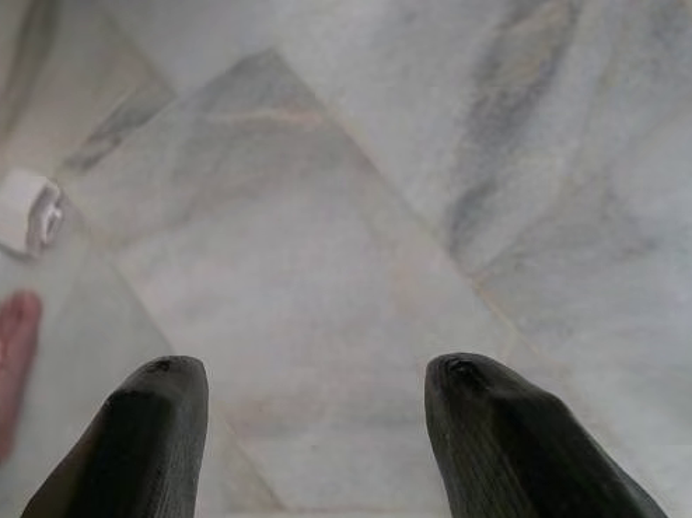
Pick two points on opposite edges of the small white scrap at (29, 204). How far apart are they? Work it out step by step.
Real size ≈ 10.8 cm
Opposite edges: (14, 252), (39, 175)
Apparent size = sqrt((39 - 14)^2 + (252 - 175)^2) = 81 px
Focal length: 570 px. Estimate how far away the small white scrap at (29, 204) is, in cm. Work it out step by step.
Distance = focal length * real size / apparent size = 570 * 10.8 / 81 = 76.0 cm
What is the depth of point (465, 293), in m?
0.612
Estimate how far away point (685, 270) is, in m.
0.556
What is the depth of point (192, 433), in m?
0.087
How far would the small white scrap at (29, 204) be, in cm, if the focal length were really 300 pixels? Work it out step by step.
Distance = focal length * real size / apparent size = 300 * 10.8 / 81 = 40.0 cm
